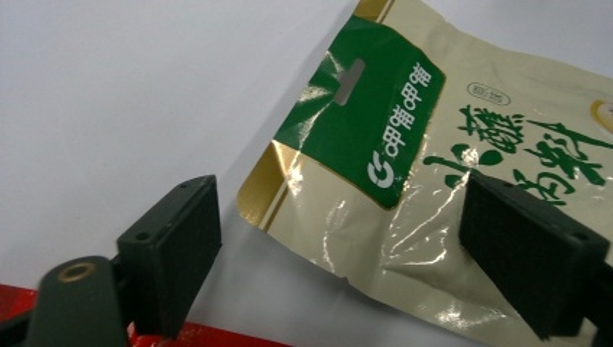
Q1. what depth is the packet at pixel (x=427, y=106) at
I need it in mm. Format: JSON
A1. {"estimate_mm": 127}

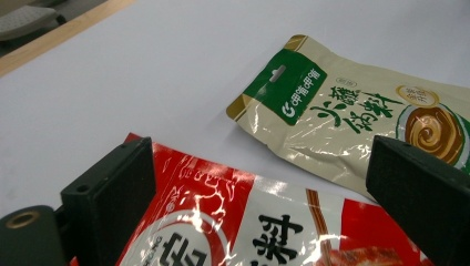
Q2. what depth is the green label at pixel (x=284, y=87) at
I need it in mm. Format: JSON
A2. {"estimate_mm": 201}

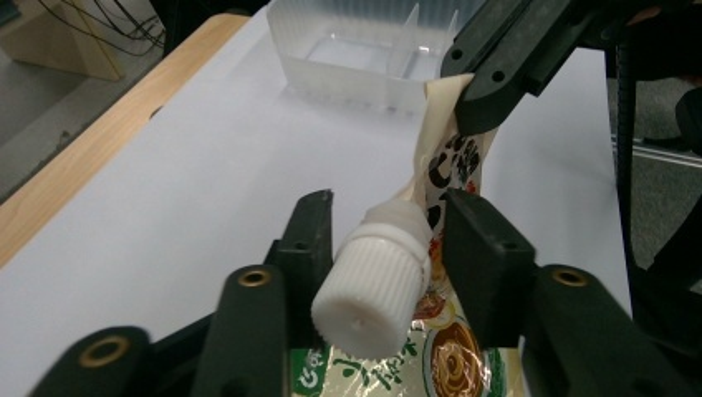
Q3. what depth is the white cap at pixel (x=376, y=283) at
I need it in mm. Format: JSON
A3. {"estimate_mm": 73}

